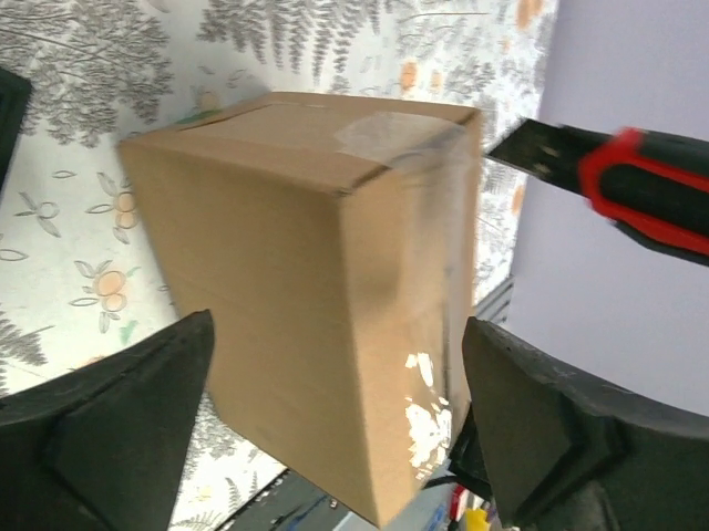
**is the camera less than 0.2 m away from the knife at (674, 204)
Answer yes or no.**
yes

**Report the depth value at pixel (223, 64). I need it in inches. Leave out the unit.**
8.9

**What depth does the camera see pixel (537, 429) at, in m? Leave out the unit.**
0.097

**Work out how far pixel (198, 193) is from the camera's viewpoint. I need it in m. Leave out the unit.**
0.172

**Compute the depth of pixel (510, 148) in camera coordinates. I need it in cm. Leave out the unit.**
15.4

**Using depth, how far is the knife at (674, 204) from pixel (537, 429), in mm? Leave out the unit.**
80

